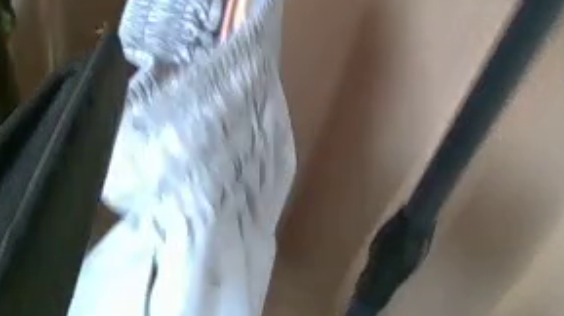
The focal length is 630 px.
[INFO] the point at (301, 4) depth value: 60.7 centimetres
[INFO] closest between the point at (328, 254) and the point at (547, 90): The point at (547, 90)
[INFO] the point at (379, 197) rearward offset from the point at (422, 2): 23.0 centimetres
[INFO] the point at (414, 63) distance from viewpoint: 62.8 centimetres
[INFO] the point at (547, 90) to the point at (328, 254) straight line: 43.2 centimetres
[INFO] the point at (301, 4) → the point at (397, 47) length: 10.4 centimetres
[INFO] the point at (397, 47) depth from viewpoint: 61.9 centimetres
